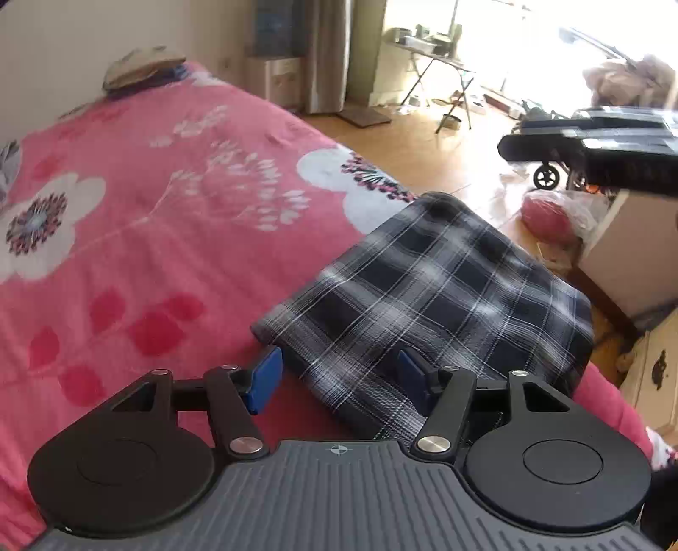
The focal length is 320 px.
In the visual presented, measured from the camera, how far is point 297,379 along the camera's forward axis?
0.689 feet

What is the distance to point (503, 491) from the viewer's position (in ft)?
0.140

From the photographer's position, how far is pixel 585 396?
0.197 m

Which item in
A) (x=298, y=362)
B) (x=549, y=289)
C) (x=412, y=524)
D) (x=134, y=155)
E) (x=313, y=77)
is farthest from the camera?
(x=313, y=77)

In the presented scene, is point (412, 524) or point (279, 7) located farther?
point (279, 7)

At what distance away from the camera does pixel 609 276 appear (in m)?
0.809

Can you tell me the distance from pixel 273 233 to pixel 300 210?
42mm

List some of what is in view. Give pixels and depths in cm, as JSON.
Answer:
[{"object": "folded plaid garment", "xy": [432, 297], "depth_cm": 23.5}, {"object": "pink floral bedspread", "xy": [148, 237], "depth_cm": 28.3}]

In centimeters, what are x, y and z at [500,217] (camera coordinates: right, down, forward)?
(68.4, -24.6, 120.4)

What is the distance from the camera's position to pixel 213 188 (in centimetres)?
33.3

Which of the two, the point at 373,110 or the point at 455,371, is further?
the point at 373,110

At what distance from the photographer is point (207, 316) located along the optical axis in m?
0.236

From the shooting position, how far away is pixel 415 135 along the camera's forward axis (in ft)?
5.153

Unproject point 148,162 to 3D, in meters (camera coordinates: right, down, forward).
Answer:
(-0.262, -0.158, 0.366)

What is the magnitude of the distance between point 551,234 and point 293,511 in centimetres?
134.8

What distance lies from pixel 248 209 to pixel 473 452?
12.05 inches

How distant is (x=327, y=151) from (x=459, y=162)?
1282mm

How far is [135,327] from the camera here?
222 millimetres
